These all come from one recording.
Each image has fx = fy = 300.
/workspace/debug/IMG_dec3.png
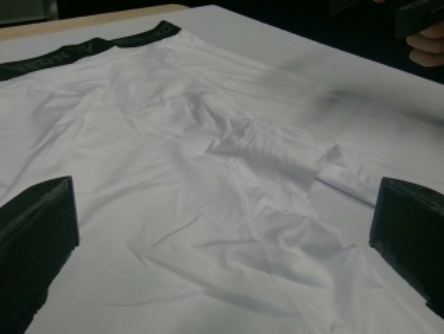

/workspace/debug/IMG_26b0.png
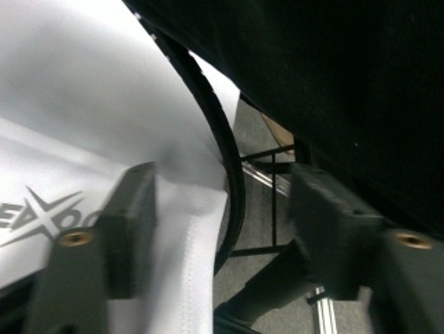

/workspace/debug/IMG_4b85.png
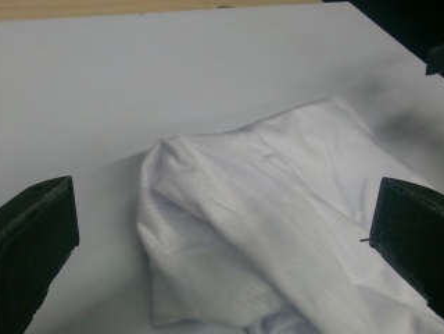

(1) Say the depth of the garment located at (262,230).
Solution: From the viewpoint of this photo, the garment located at (262,230) is 0.136 m away.
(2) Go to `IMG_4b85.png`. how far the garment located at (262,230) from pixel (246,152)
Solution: The real-world distance between the garment located at (262,230) and pixel (246,152) is approximately 0.046 m.
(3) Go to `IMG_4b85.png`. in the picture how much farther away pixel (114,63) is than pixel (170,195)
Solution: Relative to the camera, pixel (114,63) is deeper than pixel (170,195) by 0.077 m.
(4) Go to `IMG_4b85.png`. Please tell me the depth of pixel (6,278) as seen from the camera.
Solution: The z-distance from the camera to pixel (6,278) is 0.054 m.
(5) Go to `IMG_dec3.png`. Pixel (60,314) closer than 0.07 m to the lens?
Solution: Nope
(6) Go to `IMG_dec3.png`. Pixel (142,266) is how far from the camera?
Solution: Measured from the camera, pixel (142,266) is 0.167 m away.
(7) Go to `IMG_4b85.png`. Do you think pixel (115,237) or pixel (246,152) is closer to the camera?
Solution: Of pixel (246,152) and pixel (115,237), the one nearer the lens is pixel (115,237).
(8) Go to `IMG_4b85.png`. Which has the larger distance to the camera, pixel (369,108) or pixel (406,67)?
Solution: Of pixel (369,108) and pixel (406,67), the more remote from the camera is pixel (406,67).
